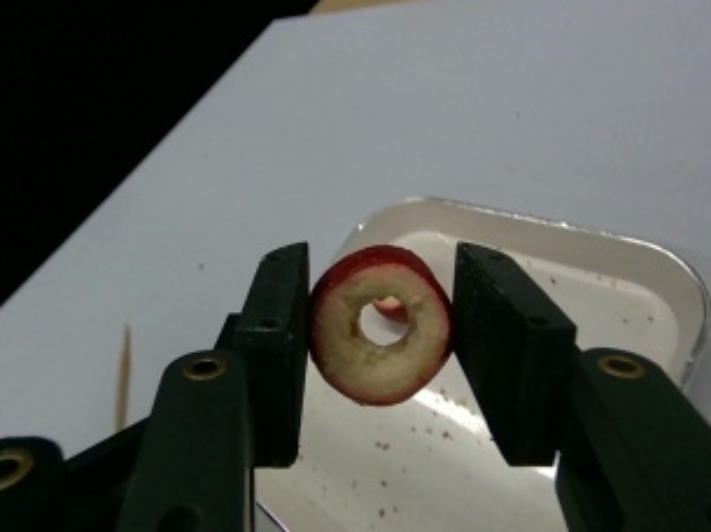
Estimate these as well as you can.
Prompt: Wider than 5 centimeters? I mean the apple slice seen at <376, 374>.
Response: no

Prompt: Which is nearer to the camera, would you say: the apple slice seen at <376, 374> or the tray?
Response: apple slice

